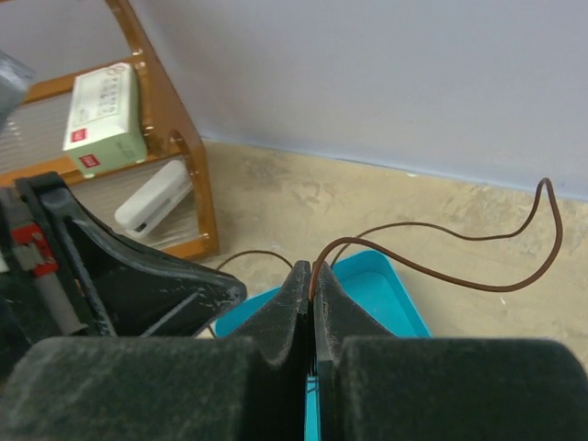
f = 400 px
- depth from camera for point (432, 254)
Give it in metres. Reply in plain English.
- Looking through the camera, point (432, 254) is about 0.443 m away.
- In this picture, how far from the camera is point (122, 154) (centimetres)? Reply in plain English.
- Point (122, 154) appears at a camera distance of 34.9 cm.
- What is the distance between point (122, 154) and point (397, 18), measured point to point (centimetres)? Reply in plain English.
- Point (397, 18) lies at a distance from point (122, 154) of about 26.7 cm.
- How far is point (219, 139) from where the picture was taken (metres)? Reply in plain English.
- Measured from the camera, point (219, 139) is 0.590 m away.
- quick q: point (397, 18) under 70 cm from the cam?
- Yes
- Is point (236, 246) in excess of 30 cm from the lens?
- Yes
